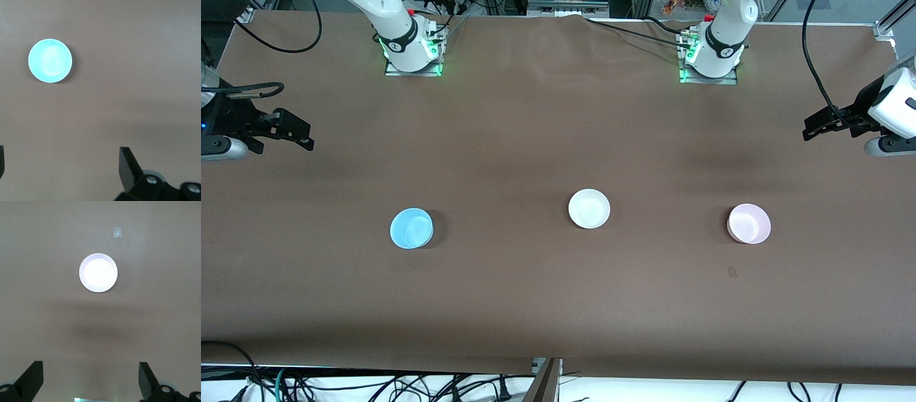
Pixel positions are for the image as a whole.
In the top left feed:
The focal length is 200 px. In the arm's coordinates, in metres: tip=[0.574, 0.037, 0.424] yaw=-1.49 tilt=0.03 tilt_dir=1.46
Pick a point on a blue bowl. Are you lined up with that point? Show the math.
Blue bowl: at (50, 60)
Going straight down, the gripper lands at: (76, 84)
Error right in the picture ≈ -0.074 m
Error up in the picture ≈ 0.072 m
Picture right, in the arm's axes = (cos(yaw), sin(yaw)) = (cos(-1.49), sin(-1.49)) = (0.081, -0.997)
Picture up, in the arm's axes = (-sin(yaw), cos(yaw)) = (0.997, 0.081)
Move = error right * picture right + error up * picture up = -0.074 * (0.081, -0.997) + 0.072 * (0.997, 0.081) = (0.066, 0.080) m
Goal = tip + move = (0.574, 0.037) + (0.066, 0.080) = (0.640, 0.117) m
Length of the move = sqrt(0.066^2 + 0.080^2) = 0.104 m
Lined up (within 0.02 m)? 0.104 >= 0.02, so no
